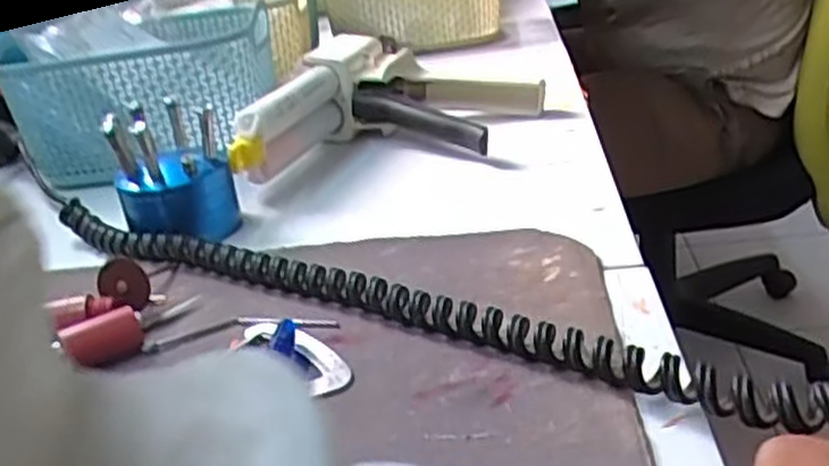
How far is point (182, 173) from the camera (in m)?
0.425
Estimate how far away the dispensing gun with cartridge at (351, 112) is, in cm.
52.8
